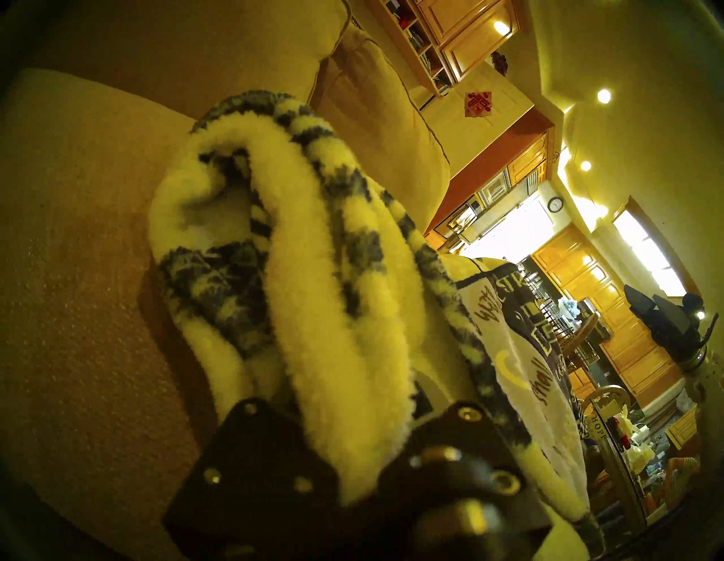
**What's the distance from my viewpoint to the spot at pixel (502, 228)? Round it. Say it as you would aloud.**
four hundred ninety-eight centimetres

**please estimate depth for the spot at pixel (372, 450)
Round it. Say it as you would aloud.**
six centimetres

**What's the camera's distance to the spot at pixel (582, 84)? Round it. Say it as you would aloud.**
two hundred twenty-two centimetres

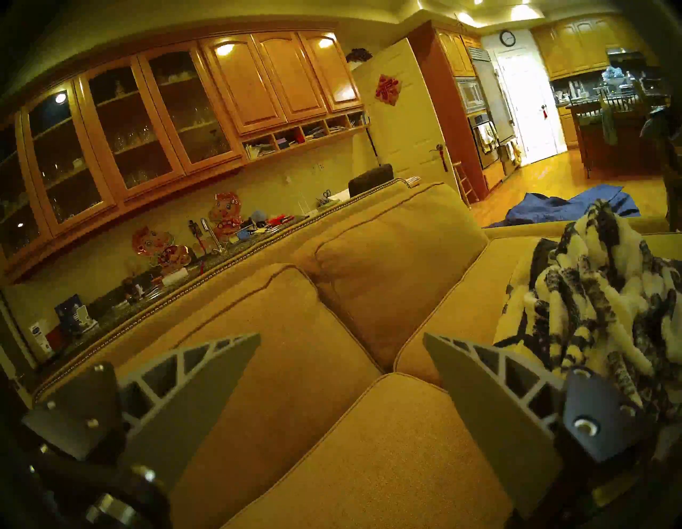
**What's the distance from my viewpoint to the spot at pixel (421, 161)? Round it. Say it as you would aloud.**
two hundred sixty-five centimetres

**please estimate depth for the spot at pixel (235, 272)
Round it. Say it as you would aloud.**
sixty-five centimetres

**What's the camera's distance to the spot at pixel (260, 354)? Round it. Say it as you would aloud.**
forty-two centimetres

